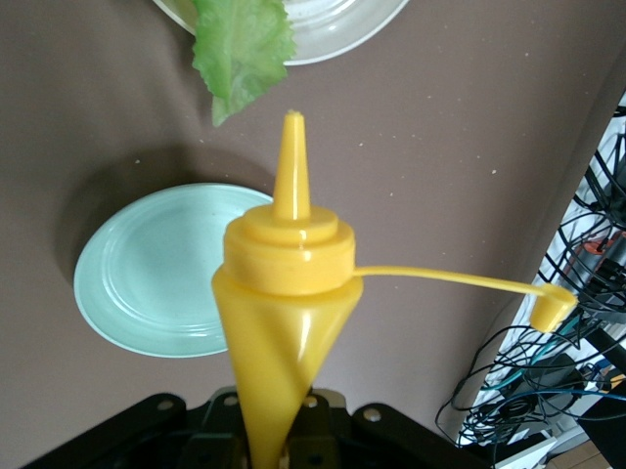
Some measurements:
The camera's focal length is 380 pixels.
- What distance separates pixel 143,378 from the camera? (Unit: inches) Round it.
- I'd estimate 16 inches.
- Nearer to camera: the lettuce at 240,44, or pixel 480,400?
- Should be the lettuce at 240,44.
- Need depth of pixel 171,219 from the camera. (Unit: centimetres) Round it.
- Somewhere near 30 centimetres.
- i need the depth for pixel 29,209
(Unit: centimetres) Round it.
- Roughly 26 centimetres from the viewpoint.
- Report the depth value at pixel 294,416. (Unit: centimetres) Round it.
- Approximately 11 centimetres.
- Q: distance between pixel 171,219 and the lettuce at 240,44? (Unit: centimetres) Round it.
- ~15 centimetres
